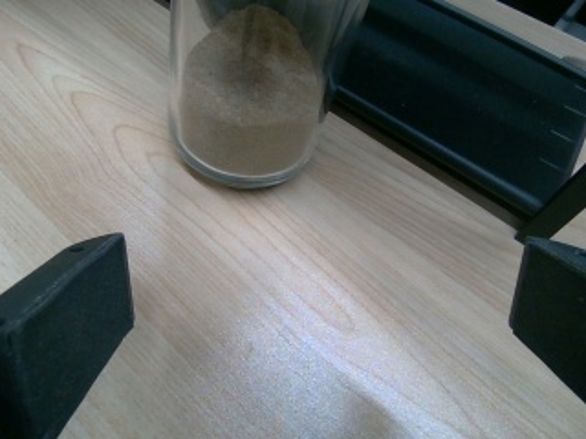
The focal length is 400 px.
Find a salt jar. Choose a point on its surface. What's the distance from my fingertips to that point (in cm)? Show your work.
Where the fingertips would meet: at (316, 250), depth ≈ 11.2 cm
Salt jar: at (257, 50), depth ≈ 11.5 cm
Forward = object depth − fingertip depth = 11.5 − 11.2 = 0.3 cm
Right of the fingertips ≈ -1.7 cm
Down from the fingertips ≈ -5.8 cm
Distance = √(forward² + right² + down²) = √(0.3² + (-1.7)² + (-5.8)²) = 6.1 cm
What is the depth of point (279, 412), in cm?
10.7
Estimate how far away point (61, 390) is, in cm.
6.3
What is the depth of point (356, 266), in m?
0.146
